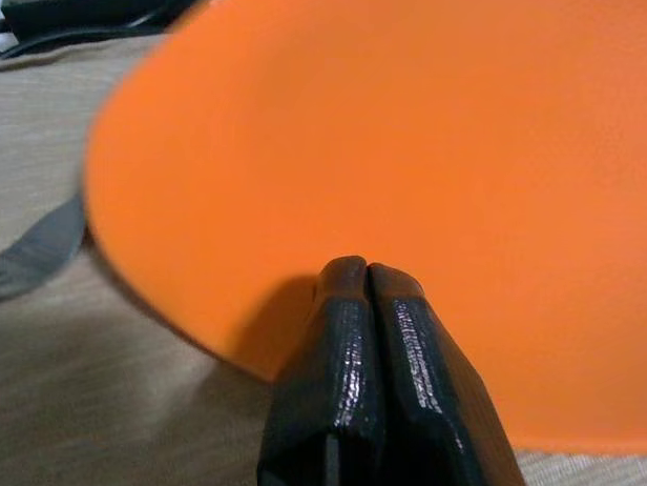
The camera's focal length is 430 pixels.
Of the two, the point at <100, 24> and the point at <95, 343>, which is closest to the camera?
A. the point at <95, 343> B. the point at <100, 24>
A
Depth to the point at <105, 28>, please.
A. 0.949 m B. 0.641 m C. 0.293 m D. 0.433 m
C
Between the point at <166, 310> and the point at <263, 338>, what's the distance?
0.030 m
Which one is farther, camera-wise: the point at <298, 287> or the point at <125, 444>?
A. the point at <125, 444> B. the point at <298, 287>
B
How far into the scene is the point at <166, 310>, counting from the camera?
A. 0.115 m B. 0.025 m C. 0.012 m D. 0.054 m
A
